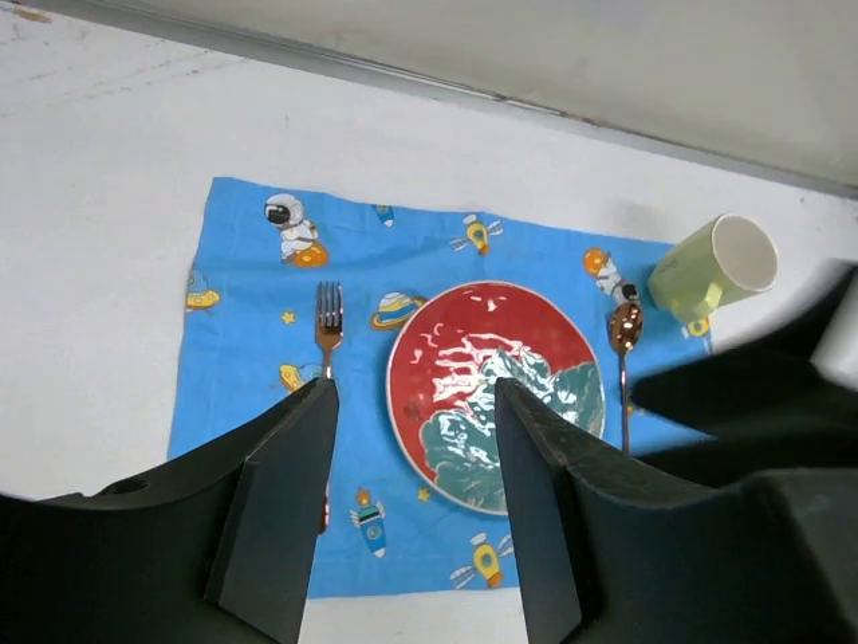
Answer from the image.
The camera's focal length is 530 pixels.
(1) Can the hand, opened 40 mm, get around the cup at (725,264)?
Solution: No
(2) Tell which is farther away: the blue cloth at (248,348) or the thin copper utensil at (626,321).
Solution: I'd go with the thin copper utensil.
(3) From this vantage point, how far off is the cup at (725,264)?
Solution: It's about 532 mm away.
